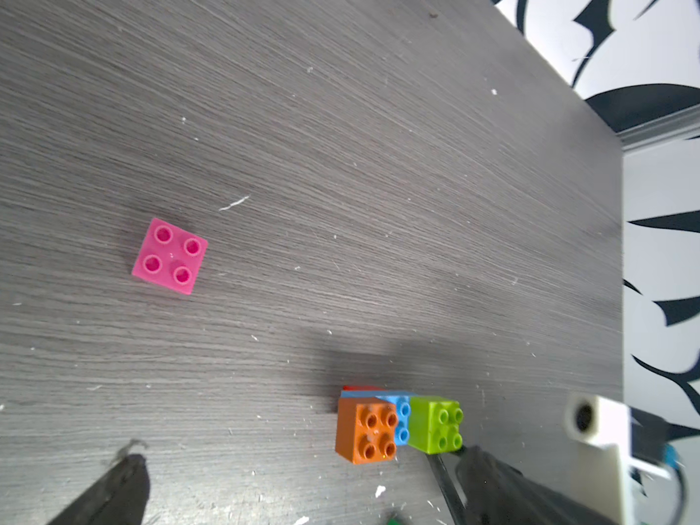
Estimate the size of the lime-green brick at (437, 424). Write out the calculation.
Actual size ≈ 3.8 cm
Edges: (408, 424), (459, 425)
Size in pixels = sqrt((459 - 408)^2 + (425 - 424)^2) = 51 px
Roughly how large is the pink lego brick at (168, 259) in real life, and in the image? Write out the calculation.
Actual size ≈ 3.2 cm
Edges: (160, 285), (180, 229)
Size in pixels = sqrt((180 - 160)^2 + (285 - 229)^2) = 59 px
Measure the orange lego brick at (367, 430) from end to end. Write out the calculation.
Actual size ≈ 3.5 cm
Edges: (337, 428), (394, 433)
Size in pixels = sqrt((394 - 337)^2 + (433 - 428)^2) = 57 px
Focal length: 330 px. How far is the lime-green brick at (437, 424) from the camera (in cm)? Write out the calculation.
Depth = focal length * actual size / size in pixels = 330 * 3.8 / 51 = 24.6 cm
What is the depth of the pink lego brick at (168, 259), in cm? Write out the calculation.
Depth = focal length * actual size / size in pixels = 330 * 3.2 / 59 = 17.9 cm
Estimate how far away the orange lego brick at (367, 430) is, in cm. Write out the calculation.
Depth = focal length * actual size / size in pixels = 330 * 3.5 / 57 = 20.3 cm
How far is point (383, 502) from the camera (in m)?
0.273
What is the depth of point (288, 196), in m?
0.246
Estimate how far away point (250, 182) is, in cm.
23.2
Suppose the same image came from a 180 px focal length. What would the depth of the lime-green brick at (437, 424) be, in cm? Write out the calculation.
Depth = focal length * actual size / size in pixels = 180 * 3.8 / 51 = 13.4 cm
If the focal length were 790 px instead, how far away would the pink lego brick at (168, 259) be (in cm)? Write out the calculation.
Depth = focal length * actual size / size in pixels = 790 * 3.2 / 59 = 42.8 cm
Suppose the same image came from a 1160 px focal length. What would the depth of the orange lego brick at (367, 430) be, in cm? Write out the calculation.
Depth = focal length * actual size / size in pixels = 1160 * 3.5 / 57 = 71.2 cm
